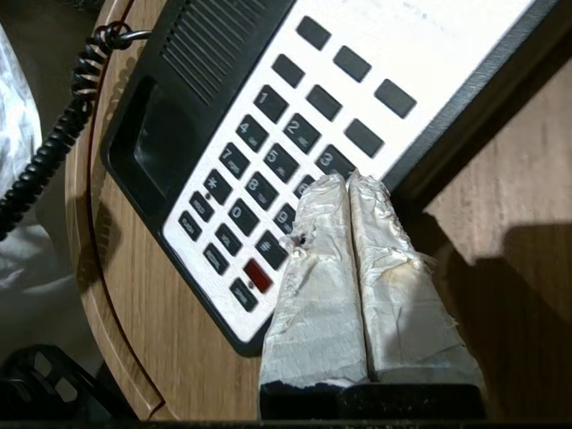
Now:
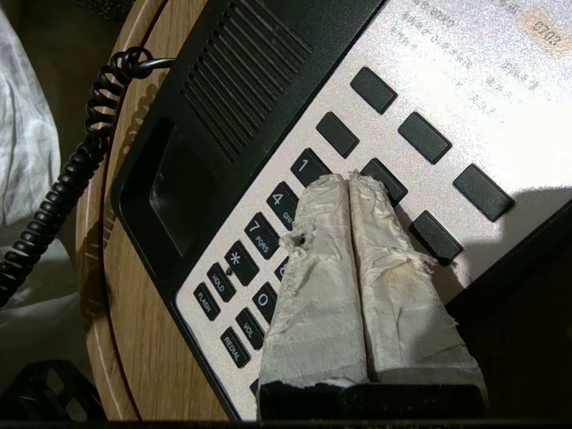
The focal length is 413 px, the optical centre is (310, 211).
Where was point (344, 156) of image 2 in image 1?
[294, 87]
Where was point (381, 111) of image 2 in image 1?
[319, 48]
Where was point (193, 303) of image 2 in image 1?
[178, 229]
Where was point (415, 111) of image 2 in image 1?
[344, 45]
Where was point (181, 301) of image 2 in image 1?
[167, 230]
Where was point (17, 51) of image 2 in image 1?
[0, 39]
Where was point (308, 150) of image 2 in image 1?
[266, 85]
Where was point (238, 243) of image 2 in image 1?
[214, 170]
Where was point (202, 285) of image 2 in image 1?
[185, 212]
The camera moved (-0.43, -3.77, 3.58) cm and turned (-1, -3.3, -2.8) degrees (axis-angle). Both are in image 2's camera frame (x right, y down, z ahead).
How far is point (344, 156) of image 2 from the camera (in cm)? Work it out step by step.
In image 1: (294, 87)
Lens distortion: small
Corrected for the turn = (294, 87) rotated by (1, 3.3, 2.8) degrees = (324, 79)
Parallax in y = 79 - 156 = -77 px
Pixels from centre = 79 - 211 = -132 px
Depth = (focal length * move down - pixels from centre * move ahead) / parallax = (413 * (-3.77) - (-132) * 3.58) / (-77) = (-1557.01 - (-472.56)) / (-77) = -1084.45 / (-77) = 14.1 cm
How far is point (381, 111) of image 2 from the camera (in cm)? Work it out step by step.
In image 1: (319, 48)
Lens distortion: small
Corrected for the turn = (319, 48) rotated by (1, 3.3, 2.8) degrees = (351, 40)
Parallax in y = 40 - 111 = -71 px
Pixels from centre = 40 - 211 = -171 px
Depth = (focal length * move down - pixels from centre * move ahead) / parallax = (413 * (-3.77) - (-171) * 3.58) / (-71) = (-1557.01 - (-612.18)) / (-71) = -944.83 / (-71) = 13.3 cm
